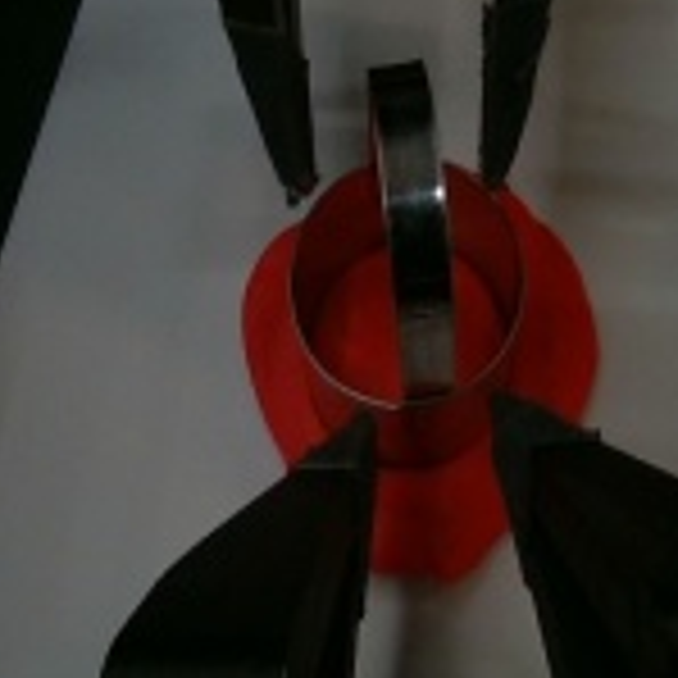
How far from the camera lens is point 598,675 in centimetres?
10.6

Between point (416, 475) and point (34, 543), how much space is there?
93 mm

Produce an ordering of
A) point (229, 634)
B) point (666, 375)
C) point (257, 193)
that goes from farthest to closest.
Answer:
point (257, 193), point (666, 375), point (229, 634)

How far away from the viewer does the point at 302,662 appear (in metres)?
0.078

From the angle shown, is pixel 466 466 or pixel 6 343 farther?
pixel 6 343

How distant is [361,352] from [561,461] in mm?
76

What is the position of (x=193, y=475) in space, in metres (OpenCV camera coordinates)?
(-0.035, 0.025, 0.182)

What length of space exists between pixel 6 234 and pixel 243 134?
0.236ft

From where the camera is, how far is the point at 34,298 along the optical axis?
20.8cm

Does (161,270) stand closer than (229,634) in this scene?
No

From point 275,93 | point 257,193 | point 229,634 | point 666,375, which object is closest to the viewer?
point 229,634

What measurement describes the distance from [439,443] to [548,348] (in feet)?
0.121

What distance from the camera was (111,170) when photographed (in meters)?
0.224

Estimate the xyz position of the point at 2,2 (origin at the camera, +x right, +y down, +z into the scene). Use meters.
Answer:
(-0.118, -0.089, 0.262)

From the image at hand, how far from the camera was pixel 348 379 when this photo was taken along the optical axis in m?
0.174

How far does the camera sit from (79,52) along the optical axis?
0.809 ft

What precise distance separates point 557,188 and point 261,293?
8.9 centimetres

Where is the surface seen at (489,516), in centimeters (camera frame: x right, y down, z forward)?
(3.5, 3.1, 16.4)

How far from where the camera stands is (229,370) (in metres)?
0.192

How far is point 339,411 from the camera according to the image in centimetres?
16.0

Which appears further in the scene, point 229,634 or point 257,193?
point 257,193

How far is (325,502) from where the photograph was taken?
0.103 metres

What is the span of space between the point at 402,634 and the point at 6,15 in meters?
0.211
